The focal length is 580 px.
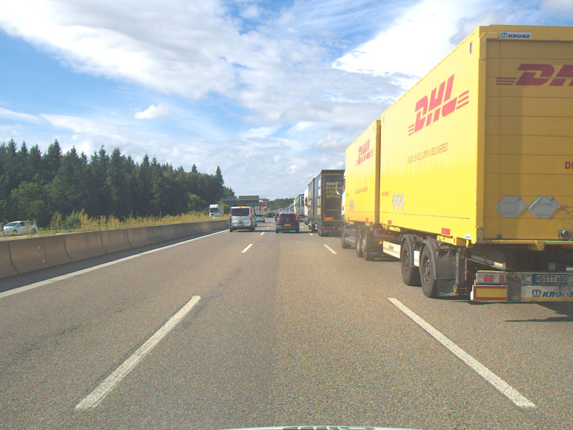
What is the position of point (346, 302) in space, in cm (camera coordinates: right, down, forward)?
(103, 144, 993)

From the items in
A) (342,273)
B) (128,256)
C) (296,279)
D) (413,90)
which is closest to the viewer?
(413,90)

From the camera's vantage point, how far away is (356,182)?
21035 millimetres

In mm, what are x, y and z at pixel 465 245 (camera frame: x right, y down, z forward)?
(2748, 442, 8812)

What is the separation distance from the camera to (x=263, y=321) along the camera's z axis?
8.17 m

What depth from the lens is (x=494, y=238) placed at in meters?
8.01

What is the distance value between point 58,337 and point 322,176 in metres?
29.3

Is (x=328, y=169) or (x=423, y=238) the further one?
(x=328, y=169)

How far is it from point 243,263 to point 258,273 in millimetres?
2615

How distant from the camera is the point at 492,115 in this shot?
7.91 meters

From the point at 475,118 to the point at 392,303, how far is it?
3377 mm

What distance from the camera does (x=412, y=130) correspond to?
12.2 m

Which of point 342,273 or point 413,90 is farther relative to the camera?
point 342,273

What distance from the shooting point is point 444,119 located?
31.8 feet

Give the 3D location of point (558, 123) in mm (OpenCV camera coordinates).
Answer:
(3793, -1215, 7972)

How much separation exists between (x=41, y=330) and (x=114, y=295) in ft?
10.1

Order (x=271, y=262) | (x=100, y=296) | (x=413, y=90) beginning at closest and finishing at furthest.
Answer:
(x=100, y=296) < (x=413, y=90) < (x=271, y=262)

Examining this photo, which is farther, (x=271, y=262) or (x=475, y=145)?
(x=271, y=262)

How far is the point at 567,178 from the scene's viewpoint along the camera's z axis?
26.3 feet

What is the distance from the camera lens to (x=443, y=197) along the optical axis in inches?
382

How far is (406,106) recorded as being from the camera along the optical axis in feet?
41.7

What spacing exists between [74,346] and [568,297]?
6.68 meters

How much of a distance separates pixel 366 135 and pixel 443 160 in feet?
29.8
